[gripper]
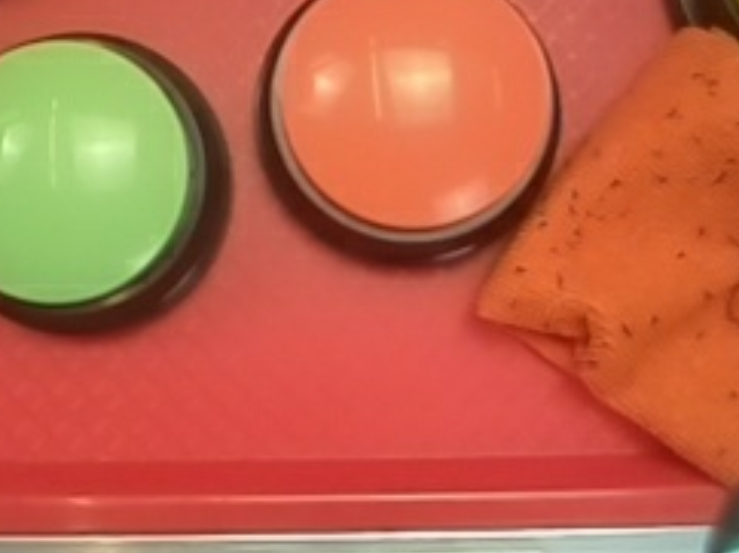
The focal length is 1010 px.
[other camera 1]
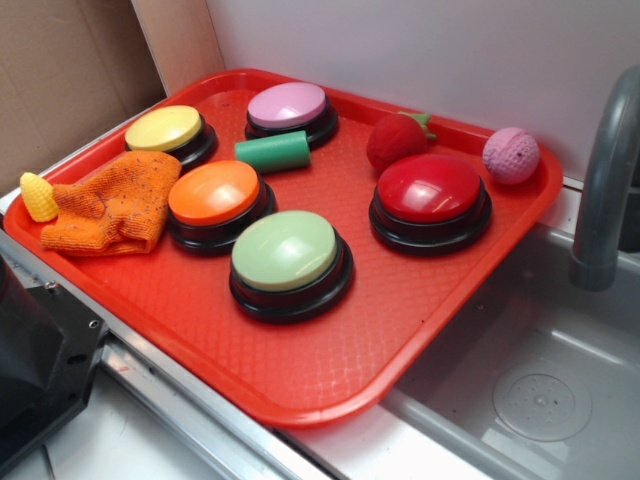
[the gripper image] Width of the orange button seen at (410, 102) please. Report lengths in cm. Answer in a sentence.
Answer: The breadth of the orange button seen at (410, 102) is about 8.0 cm.
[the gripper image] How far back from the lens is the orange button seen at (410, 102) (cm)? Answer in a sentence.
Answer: The orange button seen at (410, 102) lies at roughly 27.1 cm from the camera.
